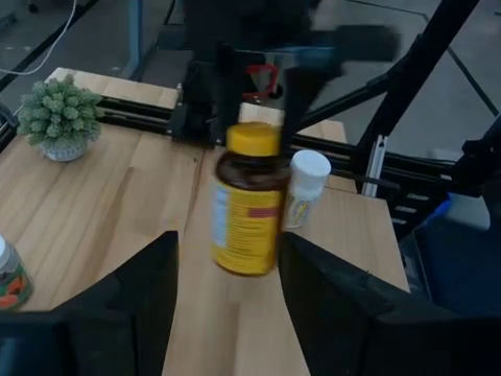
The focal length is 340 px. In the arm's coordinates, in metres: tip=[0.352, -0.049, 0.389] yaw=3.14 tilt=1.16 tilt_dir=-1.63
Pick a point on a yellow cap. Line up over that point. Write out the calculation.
Yellow cap: pixel (253, 136)
Where the gripper would land: below the image
Gap right in the image ≈ 0.040 m
Gap up in the image ≈ 0.164 m
Image right, in the arm's axes = (cos(yaw), sin(yaw)) = (cos(3.14), sin(3.14)) = (-1.000, 0.002)
Image up, in the arm's axes = (-sin(yaw), cos(yaw)) = (-0.002, -1.000)
Move = gap right × image right + gap up × image up = 0.040 × (-1.000, 0.002) + 0.164 × (-0.002, -1.000) = (-0.040, -0.164) m
New position = tip + move = (0.352, -0.049) + (-0.040, -0.164) = (0.312, -0.213) m
Distance to move = √((-0.040)² + (-0.164)²) = 0.169 m
Lined up before the move (within 0.02 m)? 0.169 ≥ 0.02, so no
